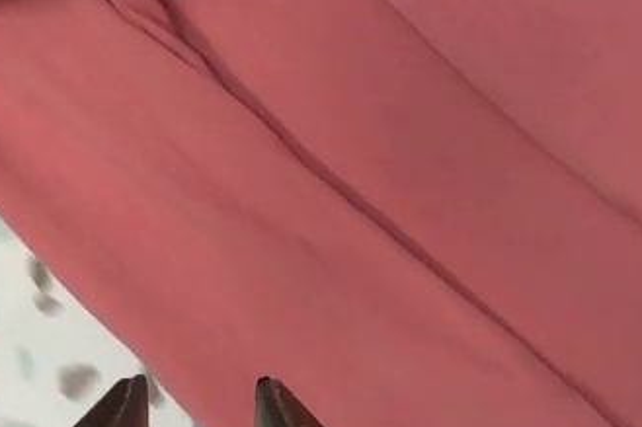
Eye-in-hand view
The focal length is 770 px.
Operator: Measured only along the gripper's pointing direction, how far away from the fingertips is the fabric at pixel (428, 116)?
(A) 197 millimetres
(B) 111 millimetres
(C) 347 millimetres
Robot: (B)
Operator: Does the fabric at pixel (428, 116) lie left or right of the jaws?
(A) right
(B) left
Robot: (A)
